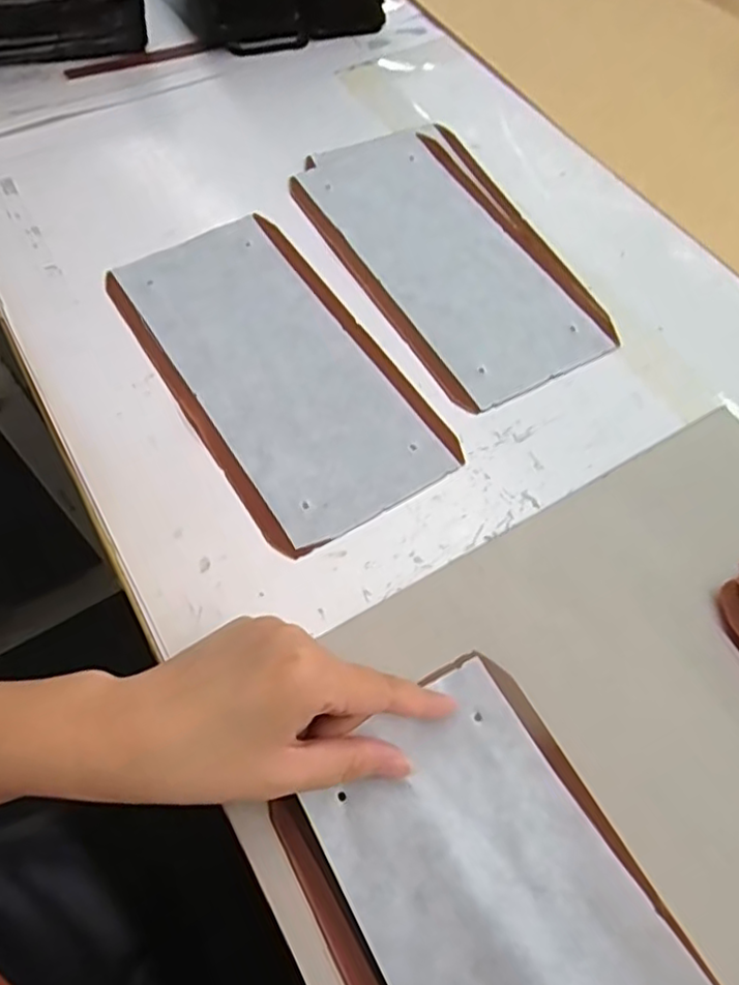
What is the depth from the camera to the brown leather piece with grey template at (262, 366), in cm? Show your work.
Edge pixels: (199, 235), (380, 515)
Real size across the line of sight ≈ 21.1 cm
Size in pixels = √((380 - 199)² + (515 - 235)²) = 333 px
Focal length ≈ 680 px
Distance = focal length · real size / size in pixels = 680 · 21.1 / 333 = 43.1 cm
